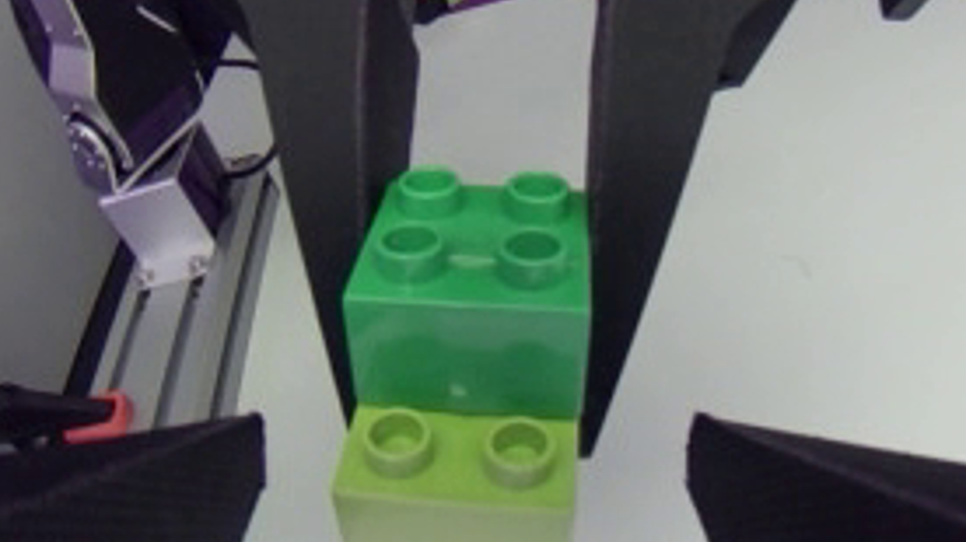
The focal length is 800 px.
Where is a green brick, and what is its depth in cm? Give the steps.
Pixel: (453, 484)
Opposite edges: (333, 486), (571, 504)
Size in the image = sqrt((571 - 333)^2 + (504 - 486)^2) = 239 px
True size ≈ 3.0 cm
Depth = focal length * true size / size in the image = 800 * 3.0 / 239 = 10.0 cm
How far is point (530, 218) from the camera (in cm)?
11.1
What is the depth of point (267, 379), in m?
0.433
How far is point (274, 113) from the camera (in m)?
0.113
